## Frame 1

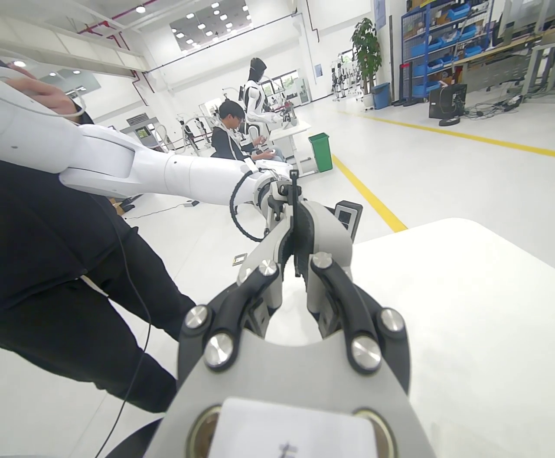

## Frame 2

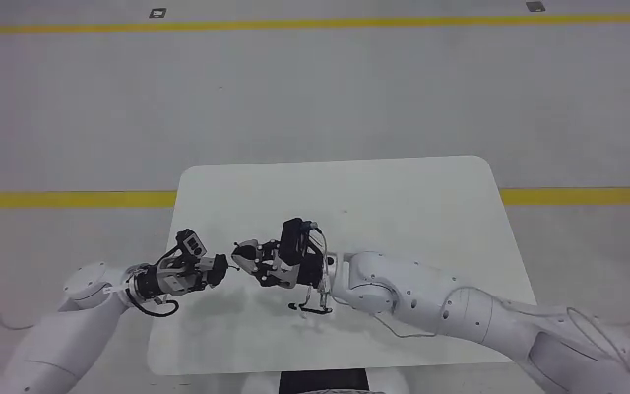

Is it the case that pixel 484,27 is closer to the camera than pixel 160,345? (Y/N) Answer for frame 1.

N

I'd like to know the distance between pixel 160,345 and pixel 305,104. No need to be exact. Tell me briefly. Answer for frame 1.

Looks like 6.6 m.

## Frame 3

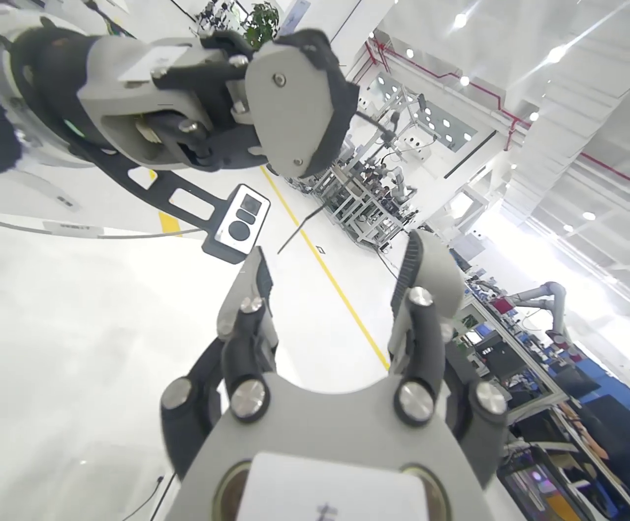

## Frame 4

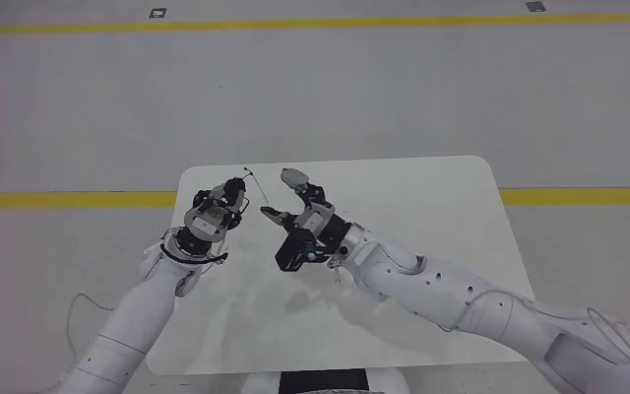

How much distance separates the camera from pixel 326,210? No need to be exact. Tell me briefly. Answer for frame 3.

Estimated at 4.2 m.

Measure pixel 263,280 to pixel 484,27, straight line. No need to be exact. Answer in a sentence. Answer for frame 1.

I'd say 5.8 m.

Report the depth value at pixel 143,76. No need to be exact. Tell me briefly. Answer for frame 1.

5.2 m or so.

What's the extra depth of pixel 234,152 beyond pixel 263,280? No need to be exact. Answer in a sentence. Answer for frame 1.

It's 2.0 m farther away.

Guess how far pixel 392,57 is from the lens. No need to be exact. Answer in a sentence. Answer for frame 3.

The depth is 6.1 m.

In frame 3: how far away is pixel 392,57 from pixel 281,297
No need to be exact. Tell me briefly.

Estimated: 7.3 m.

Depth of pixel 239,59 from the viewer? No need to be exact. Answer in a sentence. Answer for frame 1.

Pixel 239,59 sits about 5.4 m away.

